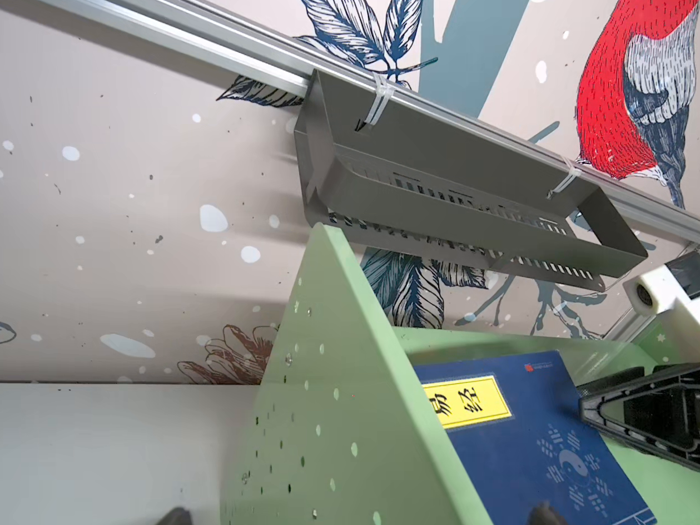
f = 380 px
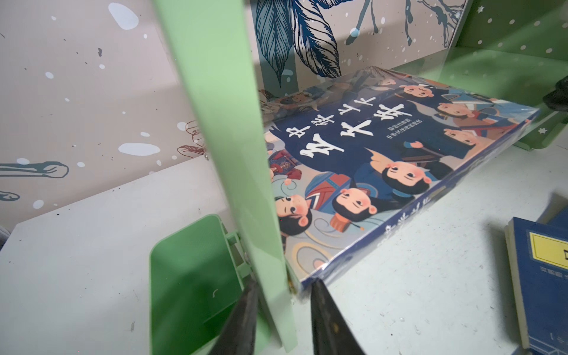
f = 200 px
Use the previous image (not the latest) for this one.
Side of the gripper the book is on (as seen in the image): right
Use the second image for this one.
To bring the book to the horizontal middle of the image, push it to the left.
